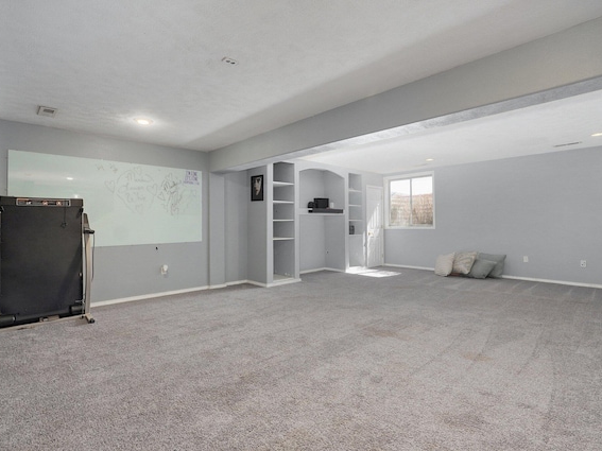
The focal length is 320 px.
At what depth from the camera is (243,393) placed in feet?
7.00

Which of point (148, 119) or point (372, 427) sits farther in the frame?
point (148, 119)

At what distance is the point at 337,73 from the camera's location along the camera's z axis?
278 centimetres

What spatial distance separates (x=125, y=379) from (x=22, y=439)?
671 millimetres

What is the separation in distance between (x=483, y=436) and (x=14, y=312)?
177 inches

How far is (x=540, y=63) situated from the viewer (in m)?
2.23

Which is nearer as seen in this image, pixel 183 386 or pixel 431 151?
pixel 183 386

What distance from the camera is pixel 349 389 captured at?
2147mm

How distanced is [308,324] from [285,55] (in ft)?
8.65

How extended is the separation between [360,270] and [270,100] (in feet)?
16.8

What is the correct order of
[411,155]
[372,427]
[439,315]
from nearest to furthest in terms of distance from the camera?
1. [372,427]
2. [439,315]
3. [411,155]

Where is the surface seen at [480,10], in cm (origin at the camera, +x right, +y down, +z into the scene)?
(109, -131, 194)

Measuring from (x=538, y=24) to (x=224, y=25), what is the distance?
2042 millimetres

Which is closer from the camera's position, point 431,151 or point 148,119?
point 148,119

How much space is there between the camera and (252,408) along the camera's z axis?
196 centimetres

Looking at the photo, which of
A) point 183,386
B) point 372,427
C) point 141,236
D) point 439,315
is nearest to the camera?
point 372,427

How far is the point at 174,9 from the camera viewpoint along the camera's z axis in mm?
1934

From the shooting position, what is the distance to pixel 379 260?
8.31 metres

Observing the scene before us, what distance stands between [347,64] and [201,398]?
8.76 ft

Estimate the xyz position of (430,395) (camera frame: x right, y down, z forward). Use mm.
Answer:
(837, 1095, 2075)

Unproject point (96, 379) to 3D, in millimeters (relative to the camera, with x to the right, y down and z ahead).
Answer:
(-1480, 1114, 2374)

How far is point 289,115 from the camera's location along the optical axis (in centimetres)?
385

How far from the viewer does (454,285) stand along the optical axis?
224 inches
